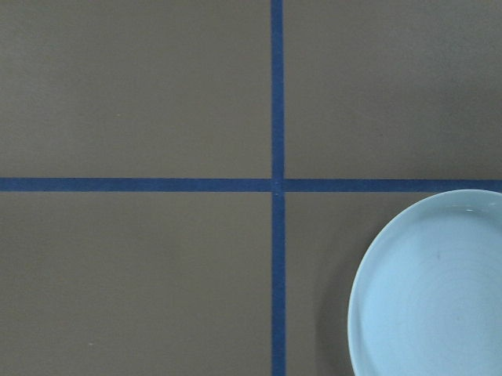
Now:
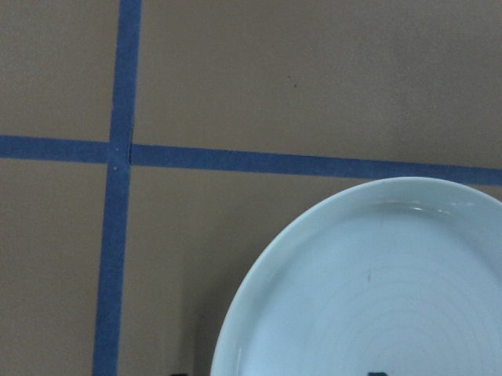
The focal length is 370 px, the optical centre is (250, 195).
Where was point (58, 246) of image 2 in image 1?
[248, 242]
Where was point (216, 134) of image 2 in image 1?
[334, 169]
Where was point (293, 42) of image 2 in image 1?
[378, 107]
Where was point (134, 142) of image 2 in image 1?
[286, 177]
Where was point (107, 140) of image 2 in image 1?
[270, 177]
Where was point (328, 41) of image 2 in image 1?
[400, 104]
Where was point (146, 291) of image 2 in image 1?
[300, 267]
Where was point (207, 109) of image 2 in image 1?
[327, 154]
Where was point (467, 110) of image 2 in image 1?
[499, 141]
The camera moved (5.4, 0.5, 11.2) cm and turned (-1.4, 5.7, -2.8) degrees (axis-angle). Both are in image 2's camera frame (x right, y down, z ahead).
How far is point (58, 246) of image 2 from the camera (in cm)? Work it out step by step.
Match in image 1: (248, 242)
Lens distortion: small
With the camera's turn undone = (248, 242) rotated by (1.4, -5.7, 2.8) degrees = (209, 232)
Disparity in x = 209 - 58 = 151 px
Pixels from centre = 209 - 250 = -41 px
Depth = (focal length * move right - pixels from centre * move ahead) / disparity = (370 * 5.4 - (-41) * 11.2) / 151 = (1998 - (-459.2)) / 151 = 2457.2 / 151 = 16.3 cm
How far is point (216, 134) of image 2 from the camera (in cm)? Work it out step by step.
Match in image 1: (334, 169)
Lens distortion: small
With the camera's turn undone = (334, 169) rotated by (1.4, -5.7, 2.8) degrees = (298, 164)
Disparity in x = 298 - 216 = 82 px
Pixels from centre = 298 - 250 = 48 px
Depth = (focal length * move right - pixels from centre * move ahead) / disparity = (370 * 5.4 - 48 * 11.2) / 82 = (1998 - 537.6) / 82 = 1460.4 / 82 = 17.8 cm
